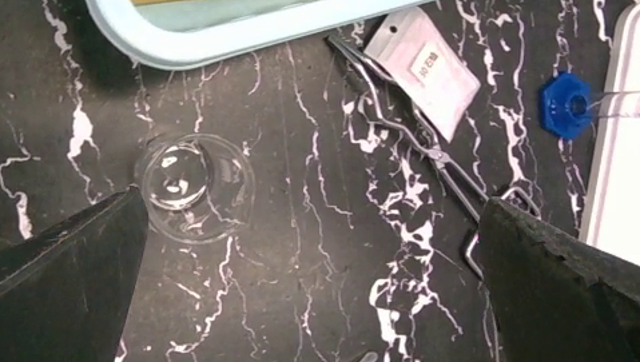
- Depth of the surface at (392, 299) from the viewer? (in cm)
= 43.2
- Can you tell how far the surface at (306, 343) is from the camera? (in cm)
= 40.8
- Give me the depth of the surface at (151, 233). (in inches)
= 14.0
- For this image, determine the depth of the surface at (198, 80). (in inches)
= 14.1
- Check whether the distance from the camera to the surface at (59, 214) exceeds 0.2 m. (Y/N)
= Y
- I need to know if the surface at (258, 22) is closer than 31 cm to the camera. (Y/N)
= Y
